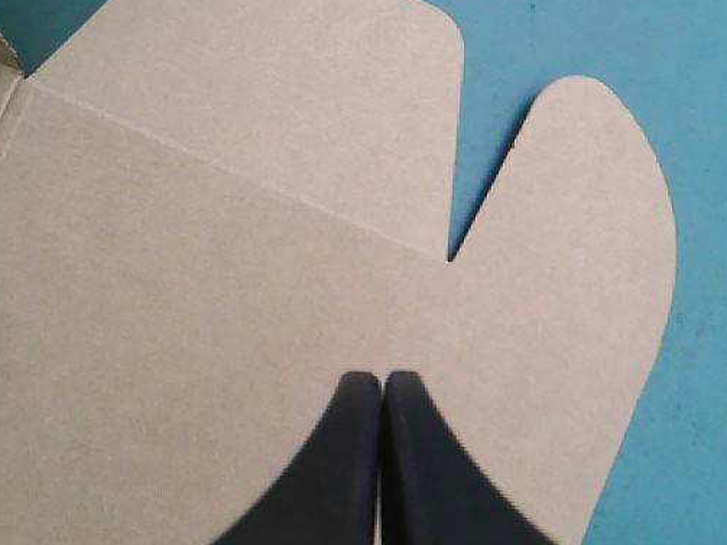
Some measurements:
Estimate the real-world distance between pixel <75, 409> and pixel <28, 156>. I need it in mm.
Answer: 101 millimetres
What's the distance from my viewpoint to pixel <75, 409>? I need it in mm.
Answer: 289 millimetres
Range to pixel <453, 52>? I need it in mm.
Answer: 301 millimetres
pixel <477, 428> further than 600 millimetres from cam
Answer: no
